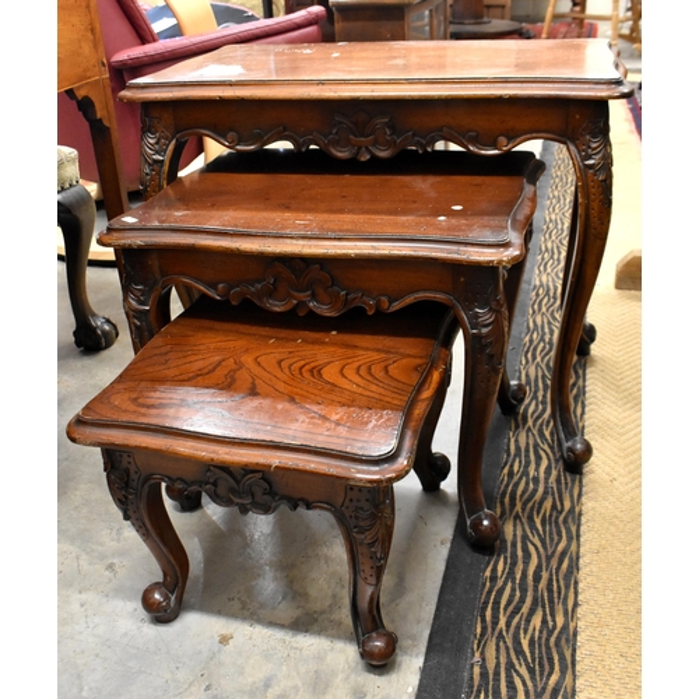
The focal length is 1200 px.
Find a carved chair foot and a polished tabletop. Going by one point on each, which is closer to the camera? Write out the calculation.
Carved chair foot: pixel (77, 269), depth ~ 188.5 cm
Polished tabletop: pixel (390, 73), depth ~ 142.0 cm
Compare the depths: 142.0 < 188.5
Answer: polished tabletop
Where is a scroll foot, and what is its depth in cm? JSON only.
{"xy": [160, 603], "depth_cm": 135.4}
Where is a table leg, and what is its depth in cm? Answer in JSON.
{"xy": [582, 270], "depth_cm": 144.3}
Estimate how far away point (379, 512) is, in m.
1.193
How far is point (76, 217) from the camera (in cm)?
182.2
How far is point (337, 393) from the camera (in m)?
1.216
